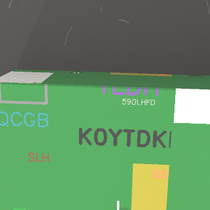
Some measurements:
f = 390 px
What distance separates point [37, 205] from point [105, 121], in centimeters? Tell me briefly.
As the crow flies, point [37, 205] to point [105, 121] is 6.3 centimeters.
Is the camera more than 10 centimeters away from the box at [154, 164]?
Yes
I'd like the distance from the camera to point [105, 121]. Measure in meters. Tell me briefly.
Looking through the camera, point [105, 121] is about 0.204 meters away.
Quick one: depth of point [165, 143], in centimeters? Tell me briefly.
Point [165, 143] appears at a camera distance of 20.5 centimeters.
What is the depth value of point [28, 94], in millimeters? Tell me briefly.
From where the picture was taken, point [28, 94] is about 204 millimeters away.
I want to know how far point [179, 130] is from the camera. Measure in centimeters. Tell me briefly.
Point [179, 130] has a depth from the camera of 20.2 centimeters.
